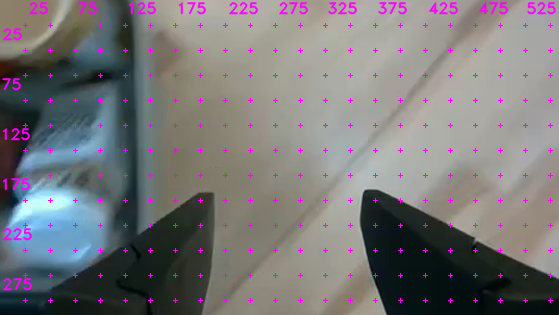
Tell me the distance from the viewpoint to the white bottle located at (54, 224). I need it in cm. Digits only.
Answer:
18
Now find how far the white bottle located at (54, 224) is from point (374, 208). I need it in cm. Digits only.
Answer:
15
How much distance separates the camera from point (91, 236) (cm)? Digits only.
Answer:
19
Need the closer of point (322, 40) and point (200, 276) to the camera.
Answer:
point (200, 276)
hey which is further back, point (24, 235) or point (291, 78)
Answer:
point (291, 78)
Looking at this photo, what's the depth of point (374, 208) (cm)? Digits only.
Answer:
10
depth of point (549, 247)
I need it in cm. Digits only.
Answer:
31
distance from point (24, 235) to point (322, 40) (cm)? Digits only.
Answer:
22
